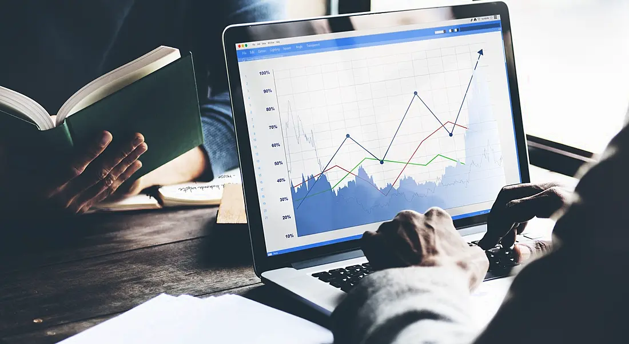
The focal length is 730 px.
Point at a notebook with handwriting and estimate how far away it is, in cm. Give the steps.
Pixel: (176, 195)
Endpoints: (90, 211), (239, 183)
Apparent size = sqrt((239 - 90)^2 + (211 - 183)^2) = 152 px
Actual size ≈ 23.4 cm
Distance from the camera = focal length * actual size / apparent size = 730 * 23.4 / 152 = 112.4 cm
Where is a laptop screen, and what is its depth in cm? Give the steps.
Pixel: (377, 126)
Endpoints: (251, 156), (508, 94)
Apparent size = sqrt((508 - 251)^2 + (156 - 94)^2) = 264 px
Actual size ≈ 31.7 cm
Distance from the camera = focal length * actual size / apparent size = 730 * 31.7 / 264 = 87.7 cm
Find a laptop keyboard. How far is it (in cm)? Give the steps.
Pixel: (359, 271)
Endpoints: (315, 277), (514, 260)
Apparent size = sqrt((514 - 315)^2 + (277 - 260)^2) = 200 px
Actual size ≈ 22.4 cm
Distance from the camera = focal length * actual size / apparent size = 730 * 22.4 / 200 = 81.8 cm
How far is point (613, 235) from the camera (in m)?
0.50
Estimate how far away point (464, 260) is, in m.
0.75
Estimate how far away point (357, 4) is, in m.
1.31
